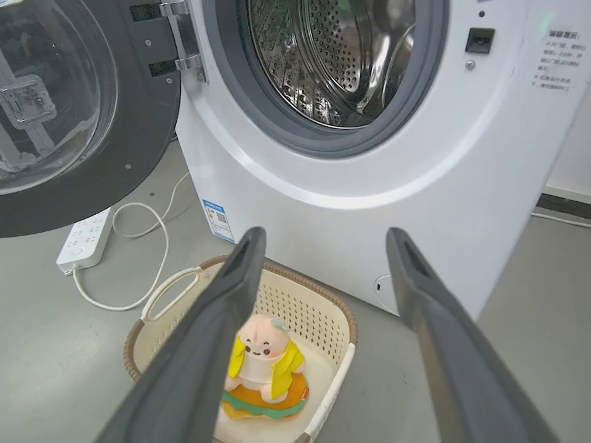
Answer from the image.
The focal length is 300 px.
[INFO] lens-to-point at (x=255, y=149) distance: 53.2 cm
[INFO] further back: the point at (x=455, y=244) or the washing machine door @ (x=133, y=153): The washing machine door @ (x=133, y=153)
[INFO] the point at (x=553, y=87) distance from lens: 23.7 cm
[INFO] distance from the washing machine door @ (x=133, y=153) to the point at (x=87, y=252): 43.5 cm
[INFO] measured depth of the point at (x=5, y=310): 70.3 cm
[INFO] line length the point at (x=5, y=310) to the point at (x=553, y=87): 104.7 cm
